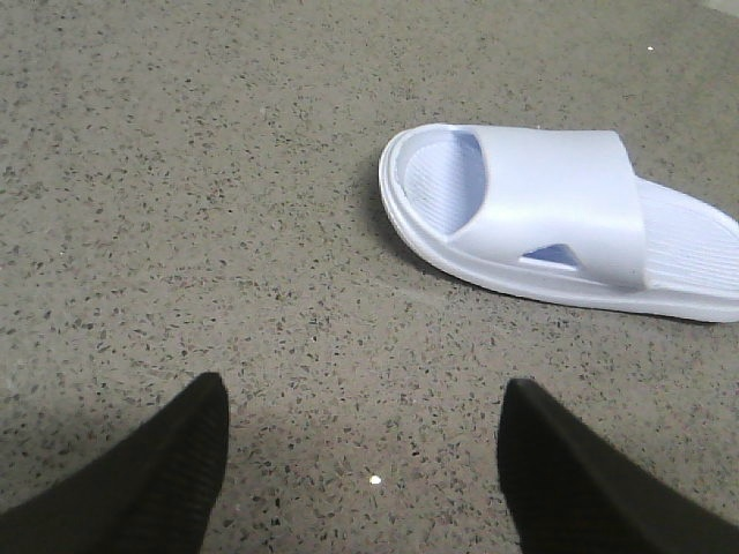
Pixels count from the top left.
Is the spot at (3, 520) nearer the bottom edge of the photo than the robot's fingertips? yes
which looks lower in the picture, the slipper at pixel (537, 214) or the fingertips the fingertips
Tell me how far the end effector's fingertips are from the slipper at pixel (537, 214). about 17.7 cm
